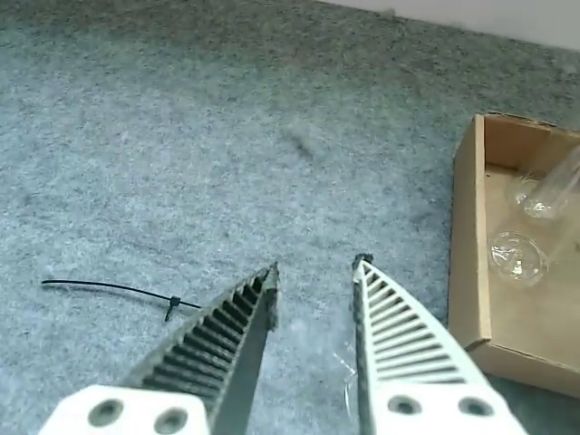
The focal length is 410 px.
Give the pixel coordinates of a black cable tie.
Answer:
(119, 286)

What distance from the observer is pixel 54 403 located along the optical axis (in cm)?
19.6

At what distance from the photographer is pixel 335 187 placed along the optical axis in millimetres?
274

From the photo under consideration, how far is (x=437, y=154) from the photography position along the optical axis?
0.965 feet

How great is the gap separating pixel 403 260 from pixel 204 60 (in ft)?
0.745

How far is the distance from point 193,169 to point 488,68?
265mm

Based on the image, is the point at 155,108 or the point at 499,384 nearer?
the point at 499,384

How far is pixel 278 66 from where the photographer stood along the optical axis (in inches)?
13.28

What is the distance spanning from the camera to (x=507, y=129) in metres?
0.266

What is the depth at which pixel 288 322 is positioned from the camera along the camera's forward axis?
0.223m

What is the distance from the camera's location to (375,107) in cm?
31.8

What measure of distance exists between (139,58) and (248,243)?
0.641 feet

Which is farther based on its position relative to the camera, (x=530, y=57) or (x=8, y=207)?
(x=530, y=57)

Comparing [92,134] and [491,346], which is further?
[92,134]

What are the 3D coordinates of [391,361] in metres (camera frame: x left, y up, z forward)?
(-0.021, -0.030, 0.085)

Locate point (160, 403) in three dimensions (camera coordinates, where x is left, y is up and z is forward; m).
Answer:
(0.023, -0.033, 0.073)

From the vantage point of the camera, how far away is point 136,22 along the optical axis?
360mm

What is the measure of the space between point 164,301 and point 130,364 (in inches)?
1.40
